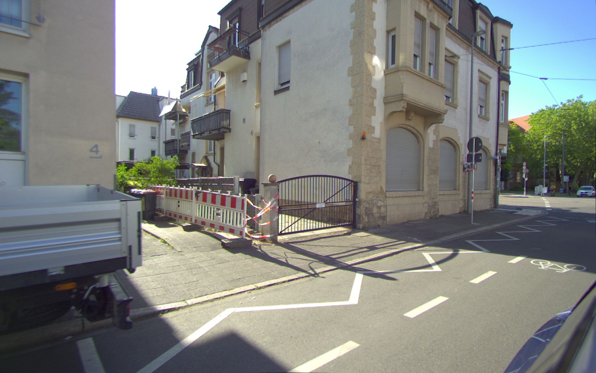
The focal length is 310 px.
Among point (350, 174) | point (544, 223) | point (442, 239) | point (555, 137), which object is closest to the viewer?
point (442, 239)

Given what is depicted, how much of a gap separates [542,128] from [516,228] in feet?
210

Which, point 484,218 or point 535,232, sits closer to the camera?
point 535,232

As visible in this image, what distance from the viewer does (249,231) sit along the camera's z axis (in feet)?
25.6

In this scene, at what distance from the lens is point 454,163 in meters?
15.2

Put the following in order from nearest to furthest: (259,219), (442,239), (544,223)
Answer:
(259,219) → (442,239) → (544,223)

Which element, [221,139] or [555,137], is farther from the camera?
[555,137]

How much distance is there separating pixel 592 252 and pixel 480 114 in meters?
11.8

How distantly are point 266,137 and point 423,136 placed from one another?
6620mm

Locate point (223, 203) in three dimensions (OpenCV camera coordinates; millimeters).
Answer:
(-1773, 494, 7726)

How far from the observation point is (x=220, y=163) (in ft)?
69.3

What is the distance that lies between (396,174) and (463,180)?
20.4ft

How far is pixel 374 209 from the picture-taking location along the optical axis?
10.2m

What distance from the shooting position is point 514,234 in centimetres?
916

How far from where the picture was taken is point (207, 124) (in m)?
18.5

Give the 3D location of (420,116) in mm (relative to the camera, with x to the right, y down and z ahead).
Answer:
(4941, -2498, 12045)

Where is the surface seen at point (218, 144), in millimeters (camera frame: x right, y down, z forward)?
(-5245, -2602, 21398)

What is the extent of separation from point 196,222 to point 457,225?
28.8 feet

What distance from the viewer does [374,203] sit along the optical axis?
33.5 ft

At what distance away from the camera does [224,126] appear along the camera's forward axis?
17.2m

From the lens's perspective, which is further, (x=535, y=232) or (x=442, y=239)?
(x=535, y=232)

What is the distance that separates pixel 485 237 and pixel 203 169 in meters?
19.1

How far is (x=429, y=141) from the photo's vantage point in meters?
12.5
